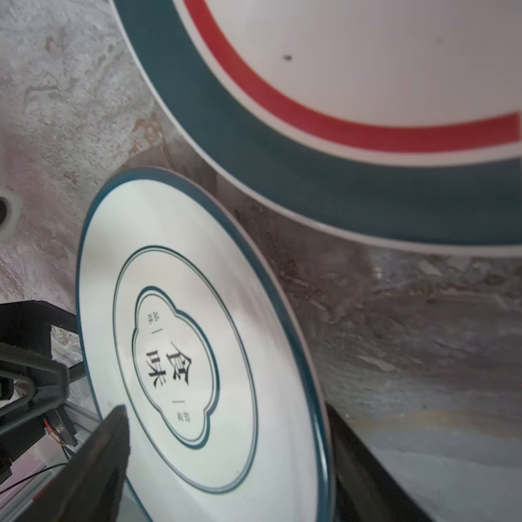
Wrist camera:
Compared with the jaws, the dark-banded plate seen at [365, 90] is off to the right.
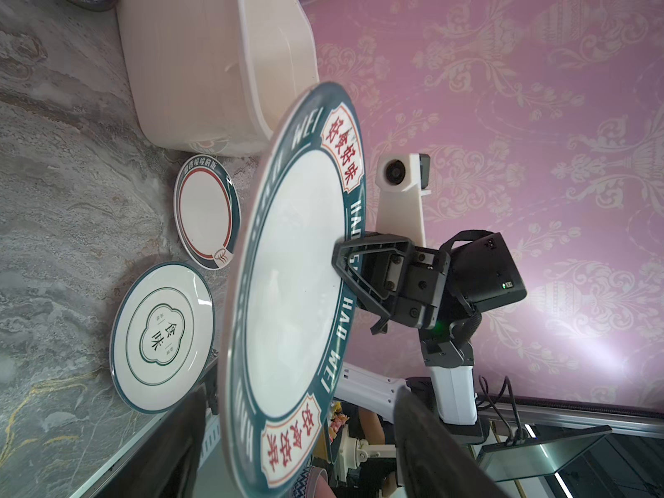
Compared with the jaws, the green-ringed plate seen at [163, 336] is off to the left.
